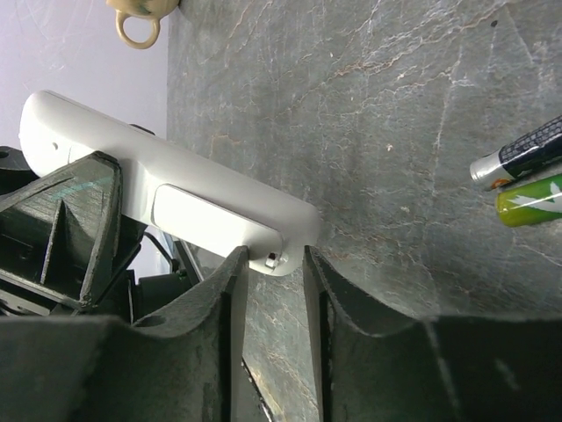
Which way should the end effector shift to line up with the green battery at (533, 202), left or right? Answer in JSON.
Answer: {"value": "right"}
